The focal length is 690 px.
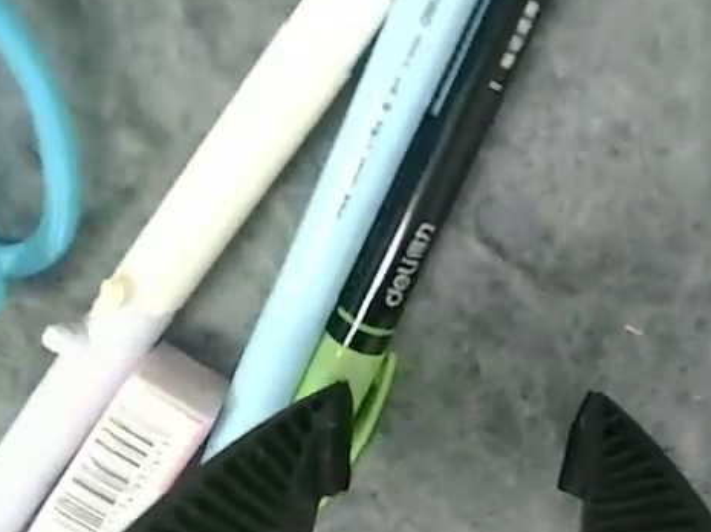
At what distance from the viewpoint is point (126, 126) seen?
11.6 cm

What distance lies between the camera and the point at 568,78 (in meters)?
0.110

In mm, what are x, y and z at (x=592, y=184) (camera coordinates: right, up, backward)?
(40, 14, -114)

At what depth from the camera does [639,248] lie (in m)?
0.117

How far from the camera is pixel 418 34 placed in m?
0.104

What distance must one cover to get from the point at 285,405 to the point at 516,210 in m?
0.053

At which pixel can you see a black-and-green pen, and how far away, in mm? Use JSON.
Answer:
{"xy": [467, 155], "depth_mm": 109}

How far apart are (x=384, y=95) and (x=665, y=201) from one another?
0.167 ft

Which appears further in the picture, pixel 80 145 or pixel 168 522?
pixel 80 145

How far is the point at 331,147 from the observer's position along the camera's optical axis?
4.54 inches

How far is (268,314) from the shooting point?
4.62 inches

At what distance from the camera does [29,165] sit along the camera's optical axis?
0.390 ft

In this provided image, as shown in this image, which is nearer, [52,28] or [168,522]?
[168,522]

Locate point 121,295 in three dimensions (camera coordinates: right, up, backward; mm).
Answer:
(-37, -5, -112)

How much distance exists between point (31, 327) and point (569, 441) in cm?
9.8

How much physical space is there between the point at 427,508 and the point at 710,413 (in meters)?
0.057

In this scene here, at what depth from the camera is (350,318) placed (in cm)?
11.6

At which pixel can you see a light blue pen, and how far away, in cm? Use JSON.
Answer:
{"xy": [360, 191], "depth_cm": 11.0}
